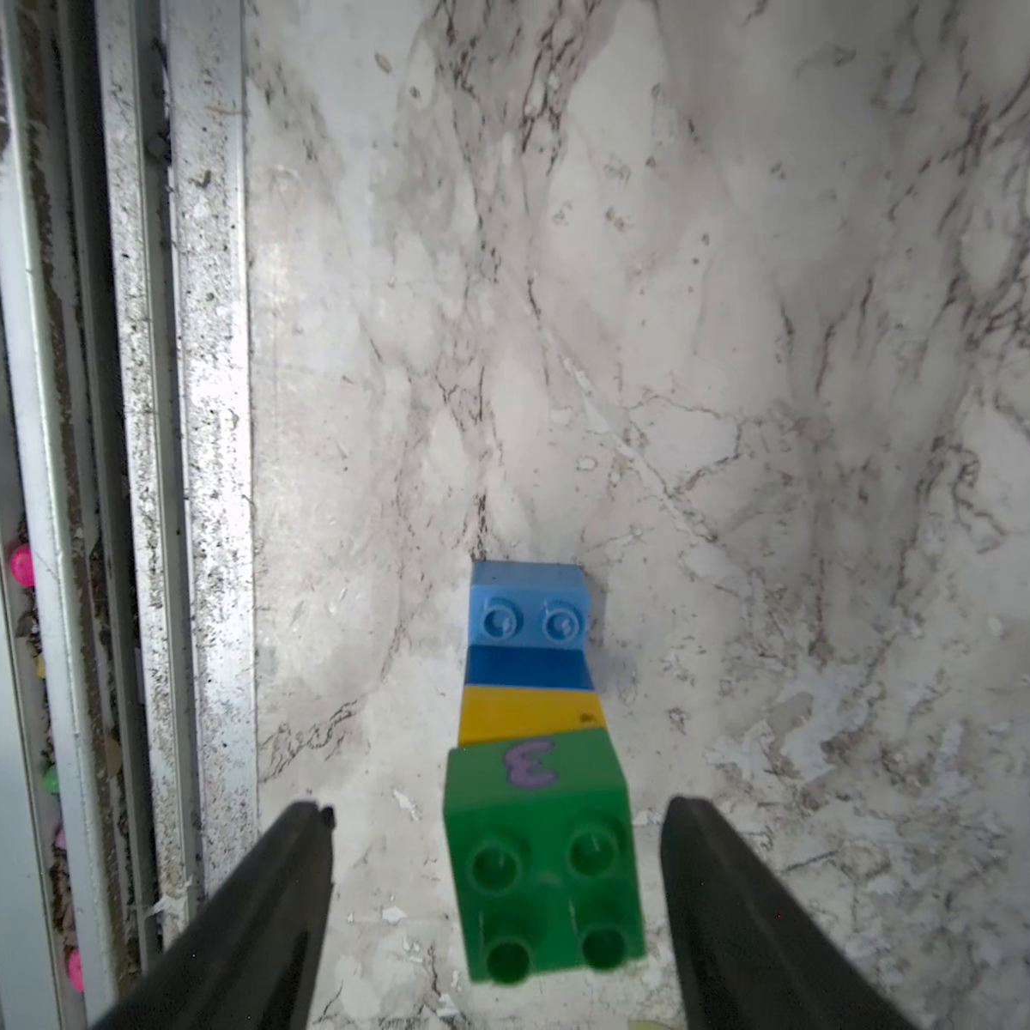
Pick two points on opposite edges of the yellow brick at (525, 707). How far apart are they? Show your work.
Real size ≈ 3.1 cm
Edges: (461, 716), (597, 698)
Size in pixels = √((597 - 461)² + (716 - 698)²) = 137 px
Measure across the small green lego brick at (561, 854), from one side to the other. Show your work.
Real size ≈ 3.0 cm
Edges: (452, 870), (632, 844)
Size in pixels = √((632 - 452)² + (870 - 844)²) = 182 px
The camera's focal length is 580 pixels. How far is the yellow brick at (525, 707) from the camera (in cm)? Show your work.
Depth = focal length · real size / size in pixels = 580 · 3.1 / 137 = 13.1 cm
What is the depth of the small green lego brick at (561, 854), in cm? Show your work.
Depth = focal length · real size / size in pixels = 580 · 3.0 / 182 = 9.6 cm
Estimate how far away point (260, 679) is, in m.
0.180
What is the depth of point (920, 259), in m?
0.150
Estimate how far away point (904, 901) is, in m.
0.196
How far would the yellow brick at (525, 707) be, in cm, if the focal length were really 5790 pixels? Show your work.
Depth = focal length · real size / size in pixels = 5790 · 3.1 / 137 = 131.0 cm
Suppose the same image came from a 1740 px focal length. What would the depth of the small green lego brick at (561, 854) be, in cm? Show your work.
Depth = focal length · real size / size in pixels = 1740 · 3.0 / 182 = 28.7 cm
